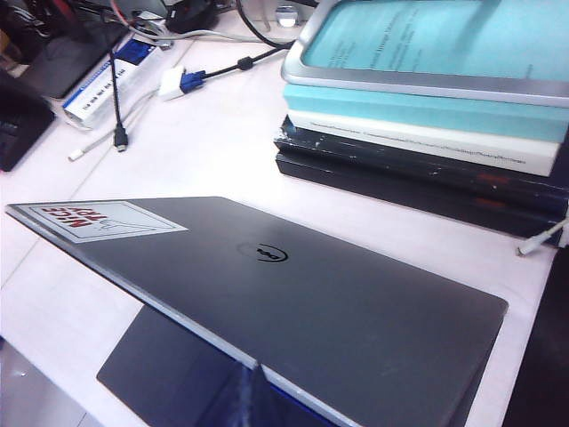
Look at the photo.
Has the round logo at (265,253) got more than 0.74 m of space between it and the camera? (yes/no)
No
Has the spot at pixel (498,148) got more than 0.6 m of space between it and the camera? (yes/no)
No
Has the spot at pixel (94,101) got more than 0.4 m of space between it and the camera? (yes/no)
Yes
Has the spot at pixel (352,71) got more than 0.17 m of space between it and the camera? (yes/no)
Yes
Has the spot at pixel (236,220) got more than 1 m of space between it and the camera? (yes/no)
No
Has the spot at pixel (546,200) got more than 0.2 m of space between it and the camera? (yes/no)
Yes
